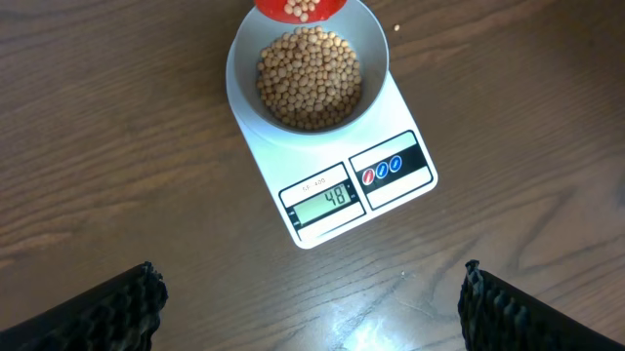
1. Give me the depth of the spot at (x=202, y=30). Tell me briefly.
Depth: 326 millimetres.
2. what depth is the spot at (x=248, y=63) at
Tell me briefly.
Close to 262 millimetres.
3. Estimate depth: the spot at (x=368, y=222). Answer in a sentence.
It's 317 millimetres away.
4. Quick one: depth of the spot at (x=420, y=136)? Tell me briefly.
Close to 302 millimetres.
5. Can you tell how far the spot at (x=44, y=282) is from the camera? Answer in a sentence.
Its depth is about 306 millimetres.
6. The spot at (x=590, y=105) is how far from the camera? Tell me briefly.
Around 330 millimetres.
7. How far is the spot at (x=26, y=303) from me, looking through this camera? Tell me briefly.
About 304 millimetres.
